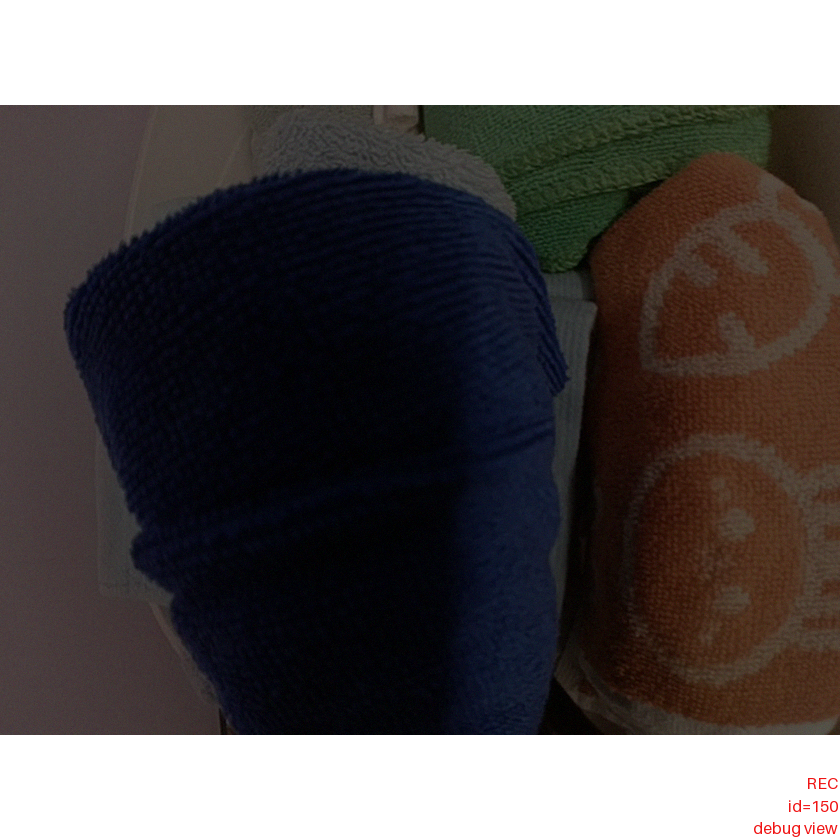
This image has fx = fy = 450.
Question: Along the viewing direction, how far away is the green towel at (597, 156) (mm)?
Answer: 85

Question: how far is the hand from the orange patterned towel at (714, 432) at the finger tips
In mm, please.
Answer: 79

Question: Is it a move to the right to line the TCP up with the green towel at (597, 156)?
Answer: Yes

